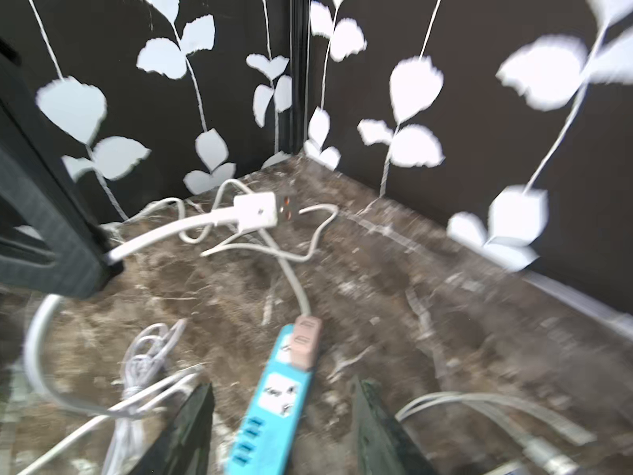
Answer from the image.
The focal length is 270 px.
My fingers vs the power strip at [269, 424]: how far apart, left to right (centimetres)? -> 1.0 cm to the left
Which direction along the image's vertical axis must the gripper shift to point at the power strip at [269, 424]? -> Down
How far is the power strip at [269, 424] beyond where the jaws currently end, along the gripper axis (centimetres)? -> 10.2 cm
